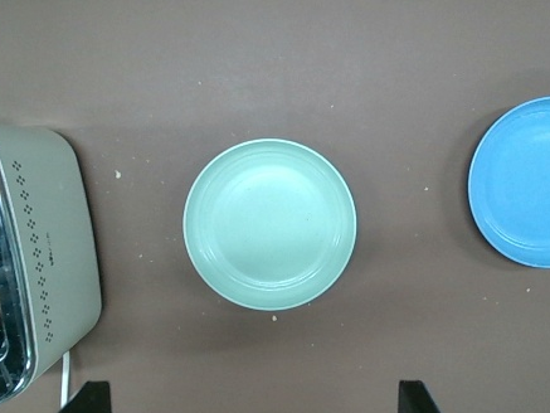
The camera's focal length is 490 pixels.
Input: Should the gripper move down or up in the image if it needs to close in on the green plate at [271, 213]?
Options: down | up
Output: up
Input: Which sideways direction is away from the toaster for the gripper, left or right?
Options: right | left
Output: right
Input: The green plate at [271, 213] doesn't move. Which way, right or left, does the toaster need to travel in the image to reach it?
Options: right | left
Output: right
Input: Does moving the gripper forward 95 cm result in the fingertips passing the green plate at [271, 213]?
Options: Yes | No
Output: Yes
